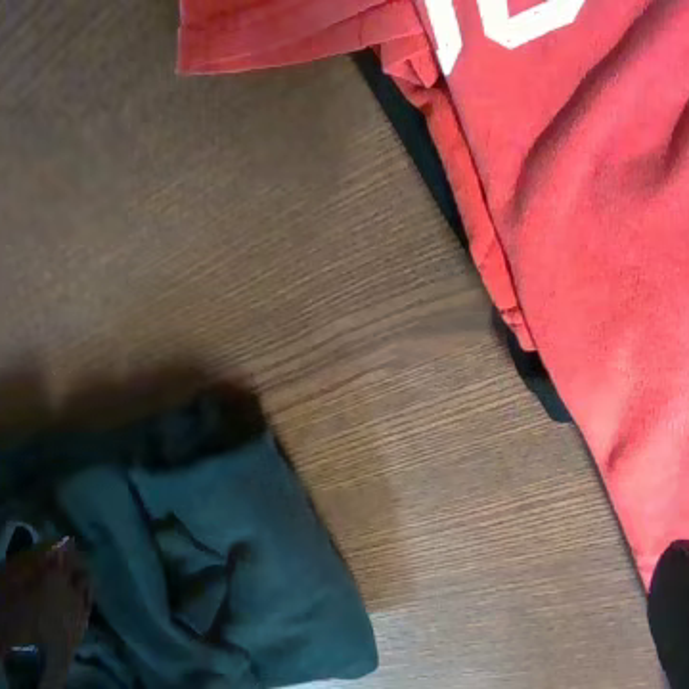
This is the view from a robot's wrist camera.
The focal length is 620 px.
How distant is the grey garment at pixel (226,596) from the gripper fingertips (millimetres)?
183 millimetres.
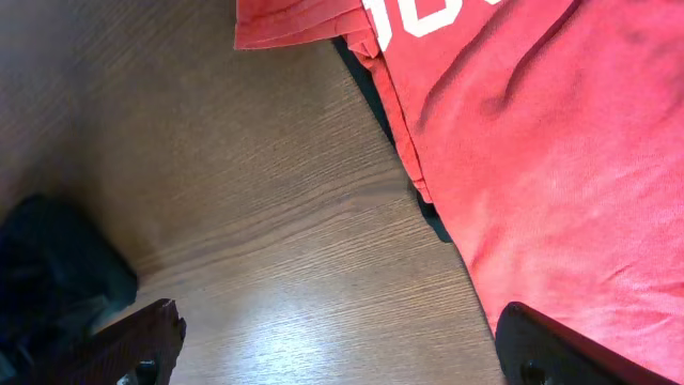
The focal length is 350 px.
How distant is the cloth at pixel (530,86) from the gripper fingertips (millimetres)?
141 millimetres.
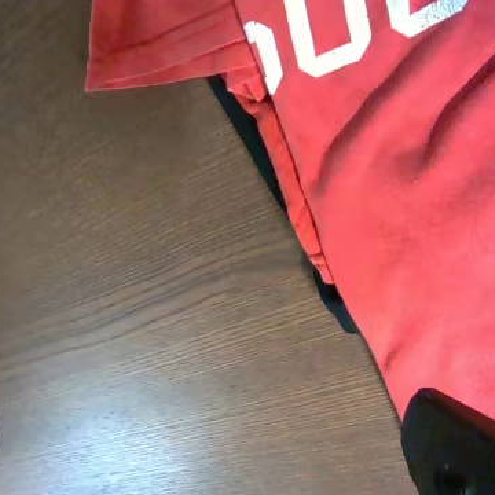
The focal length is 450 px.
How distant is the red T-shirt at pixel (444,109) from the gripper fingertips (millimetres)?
145 millimetres.
